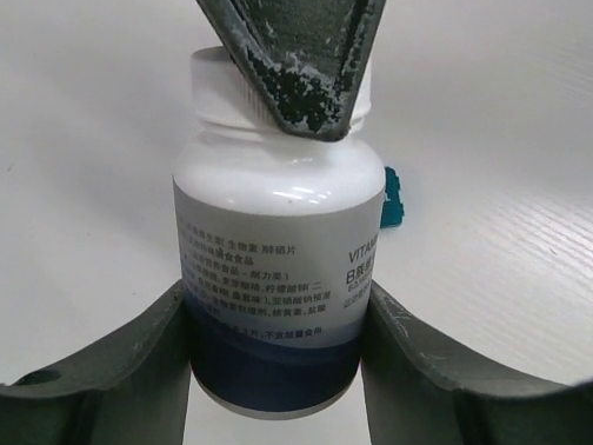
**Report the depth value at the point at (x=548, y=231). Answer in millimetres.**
296 millimetres.

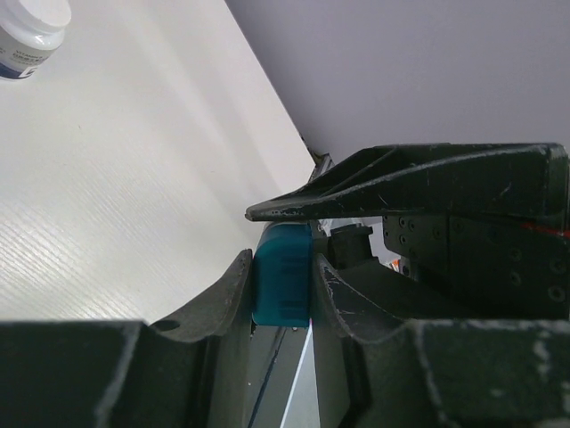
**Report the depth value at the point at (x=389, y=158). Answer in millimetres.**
172 millimetres.

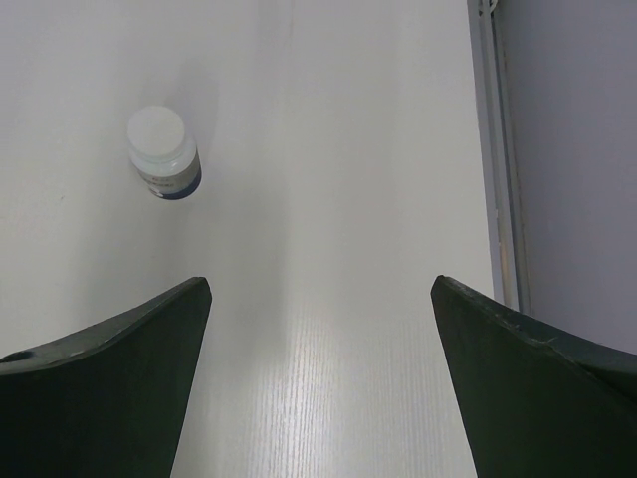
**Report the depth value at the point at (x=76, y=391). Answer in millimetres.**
70 millimetres.

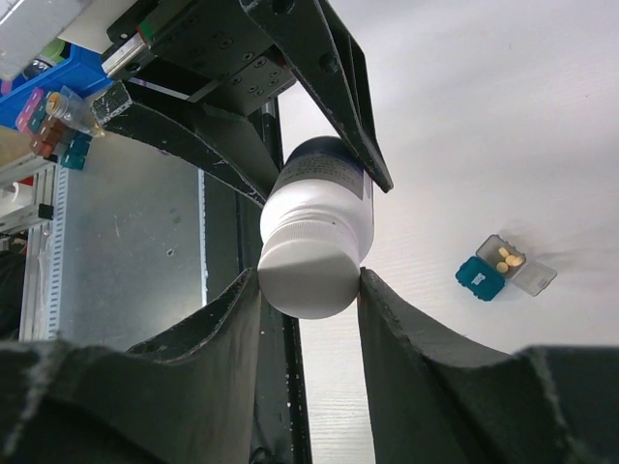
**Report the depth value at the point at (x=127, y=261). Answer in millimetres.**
611 millimetres.

